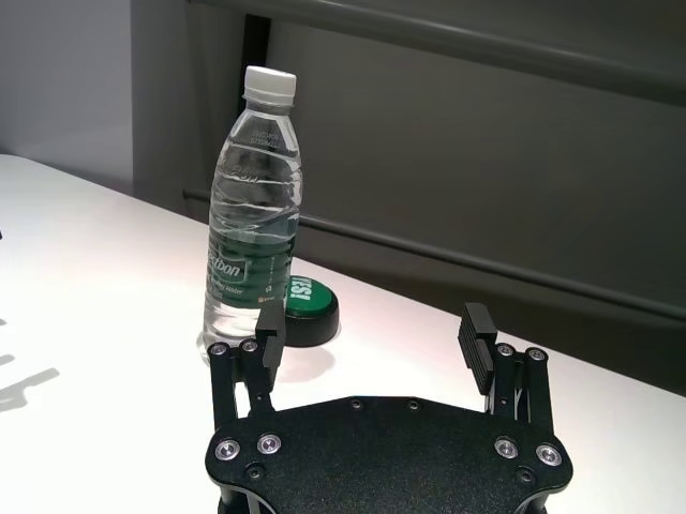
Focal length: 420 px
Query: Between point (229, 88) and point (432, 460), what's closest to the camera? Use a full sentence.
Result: For point (229, 88) versus point (432, 460), closer to the camera is point (432, 460).
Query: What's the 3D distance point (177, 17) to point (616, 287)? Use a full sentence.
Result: The real-world distance between point (177, 17) and point (616, 287) is approximately 38.3 inches.
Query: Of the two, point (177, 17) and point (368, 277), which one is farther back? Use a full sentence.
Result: Of point (177, 17) and point (368, 277), the one with the larger depth is point (368, 277).
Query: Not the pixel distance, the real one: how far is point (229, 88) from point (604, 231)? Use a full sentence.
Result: Measured point to point, point (229, 88) and point (604, 231) are 32.5 inches apart.
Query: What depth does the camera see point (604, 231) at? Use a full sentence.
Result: Along the camera's viewing axis, point (604, 231) is 33.6 inches out.
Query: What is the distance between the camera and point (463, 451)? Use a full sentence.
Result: The depth of point (463, 451) is 4.1 inches.
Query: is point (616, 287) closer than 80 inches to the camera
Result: yes
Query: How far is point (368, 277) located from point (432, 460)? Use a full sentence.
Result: The vector from point (368, 277) to point (432, 460) has a length of 36.6 inches.
